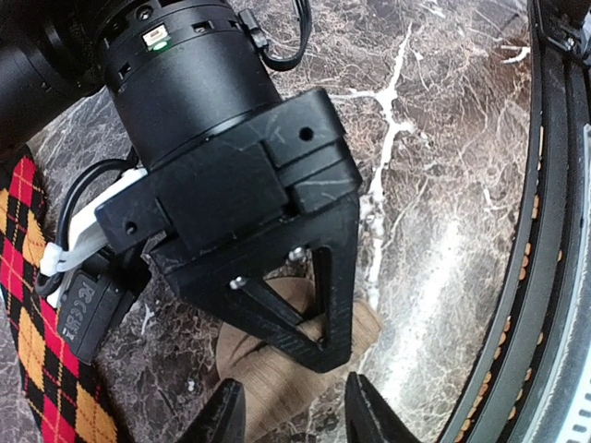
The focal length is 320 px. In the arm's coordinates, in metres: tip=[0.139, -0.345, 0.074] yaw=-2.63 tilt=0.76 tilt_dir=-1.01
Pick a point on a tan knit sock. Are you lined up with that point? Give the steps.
Tan knit sock: at (282, 388)
Where the gripper would land if lowered vertically: (298, 376)
Offset right in the picture ≈ -0.006 m
Offset up in the picture ≈ -0.005 m
Picture right, in the arm's axes = (cos(yaw), sin(yaw)) = (cos(-2.63), sin(-2.63)) = (-0.872, -0.490)
Picture up, in the arm's axes = (-sin(yaw), cos(yaw)) = (0.490, -0.872)
Move = offset right · picture right + offset up · picture up = -0.006 · (-0.872, -0.490) + (-0.005) · (0.490, -0.872) = (0.003, 0.007) m
Target = tip + move = (0.139, -0.345) + (0.003, 0.007) = (0.142, -0.338) m
Length of the move = √(0.003² + 0.007²) = 0.008 m
Lined up (within 0.02 m)? 0.008 < 0.02, so yes
